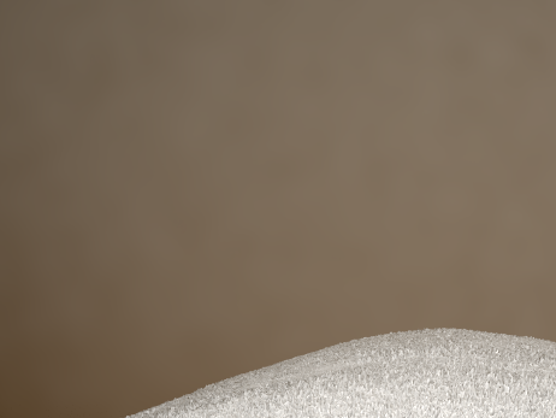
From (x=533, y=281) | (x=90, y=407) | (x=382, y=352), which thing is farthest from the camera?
(x=90, y=407)

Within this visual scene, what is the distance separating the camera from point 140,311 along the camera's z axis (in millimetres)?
3211

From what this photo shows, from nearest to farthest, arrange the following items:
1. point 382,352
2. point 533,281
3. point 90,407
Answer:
point 382,352 < point 533,281 < point 90,407

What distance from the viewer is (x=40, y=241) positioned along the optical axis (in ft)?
10.8

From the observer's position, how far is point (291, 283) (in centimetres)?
314

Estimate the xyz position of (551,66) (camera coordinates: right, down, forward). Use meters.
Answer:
(0.80, -0.42, 3.04)

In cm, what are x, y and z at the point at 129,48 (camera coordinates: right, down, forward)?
(-45, -49, 327)

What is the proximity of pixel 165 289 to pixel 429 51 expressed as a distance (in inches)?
41.4

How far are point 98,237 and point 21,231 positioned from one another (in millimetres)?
239

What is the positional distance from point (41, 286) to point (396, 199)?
1.09m

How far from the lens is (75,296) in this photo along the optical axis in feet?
10.7

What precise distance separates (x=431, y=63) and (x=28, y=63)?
1.24 m

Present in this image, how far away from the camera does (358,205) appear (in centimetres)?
312

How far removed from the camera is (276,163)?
10.4 feet

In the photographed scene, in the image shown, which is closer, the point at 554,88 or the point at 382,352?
the point at 382,352

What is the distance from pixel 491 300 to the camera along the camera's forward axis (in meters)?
3.03

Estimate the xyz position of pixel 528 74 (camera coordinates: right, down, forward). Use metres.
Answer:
(0.74, -0.39, 3.05)

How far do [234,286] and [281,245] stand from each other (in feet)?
0.60

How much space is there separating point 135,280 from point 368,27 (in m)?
1.02

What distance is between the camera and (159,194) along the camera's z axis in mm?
3225

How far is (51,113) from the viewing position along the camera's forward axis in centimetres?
330

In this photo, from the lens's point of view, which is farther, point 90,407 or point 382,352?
point 90,407

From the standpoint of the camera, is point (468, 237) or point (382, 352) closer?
point (382, 352)
